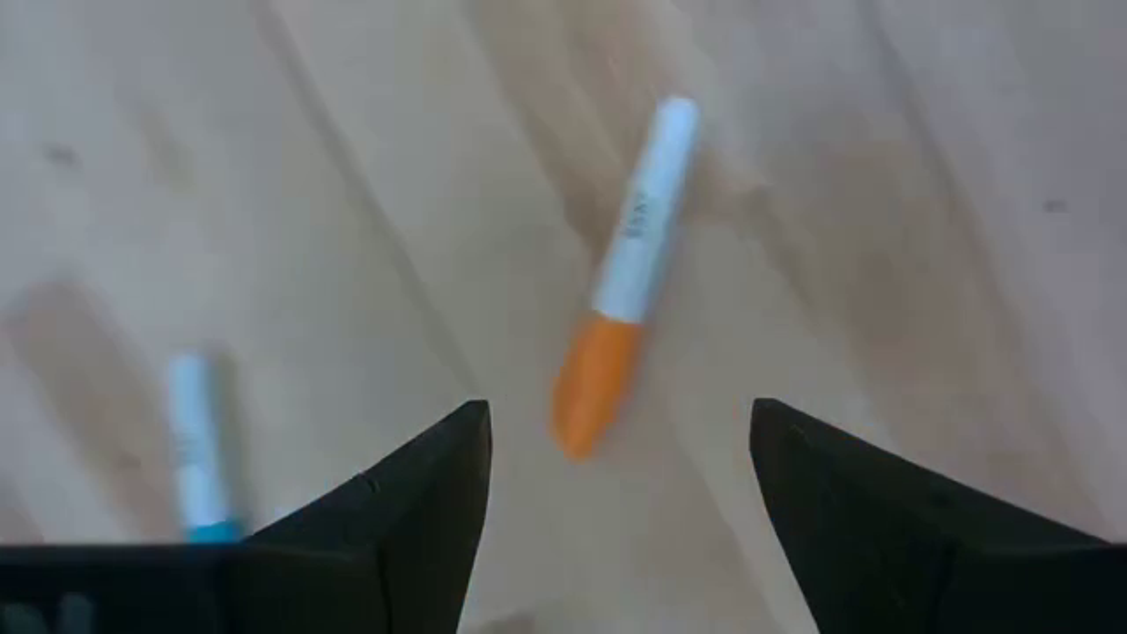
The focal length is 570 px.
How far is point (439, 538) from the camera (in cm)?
7.6
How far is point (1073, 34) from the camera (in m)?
0.113
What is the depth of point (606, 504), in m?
0.150
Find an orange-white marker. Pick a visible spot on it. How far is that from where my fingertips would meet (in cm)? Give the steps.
Where the fingertips would meet: at (619, 417), depth ≈ 10.9 cm
Orange-white marker: at (592, 384), depth ≈ 14.2 cm
Ahead = object depth - fingertip depth = 14.2 - 10.9 = 3.3 cm
Right of the fingertips ≈ -0.4 cm
Down from the fingertips ≈ -0.3 cm
Total distance = √(ahead² + right² + down²) = √(3.3² + (-0.4)² + (-0.3)²) = 3.3 cm
